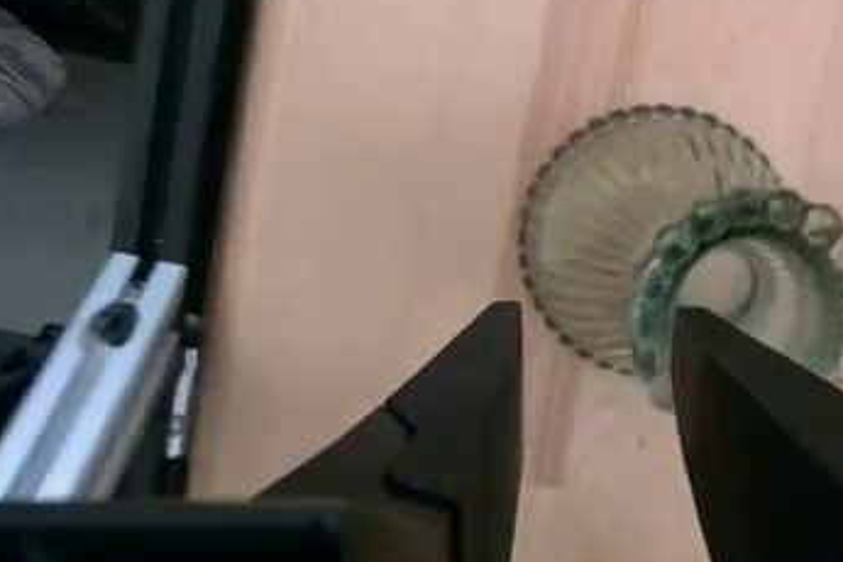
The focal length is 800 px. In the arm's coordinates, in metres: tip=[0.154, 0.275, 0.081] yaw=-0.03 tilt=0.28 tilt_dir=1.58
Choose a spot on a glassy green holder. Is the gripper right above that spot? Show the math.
Glassy green holder: at (651, 196)
Where the gripper would land: (580, 259)
Offset right in the picture ≈ 0.018 m
Offset up in the picture ≈ 0.016 m
Picture right, in the arm's axes = (cos(yaw), sin(yaw)) = (cos(-0.03), sin(-0.03)) = (1.000, -0.030)
Picture up, in the arm's axes = (-sin(yaw), cos(yaw)) = (0.030, 1.000)
Move = offset right · picture right + offset up · picture up = 0.018 · (1.000, -0.030) + 0.016 · (0.030, 1.000) = (0.018, 0.015) m
New position = tip + move = (0.154, 0.275) + (0.018, 0.015) = (0.172, 0.290) m
Length of the move = √(0.018² + 0.015²) = 0.023 m
Lined up (within 0.02 m)? 0.023 ≥ 0.02, so no
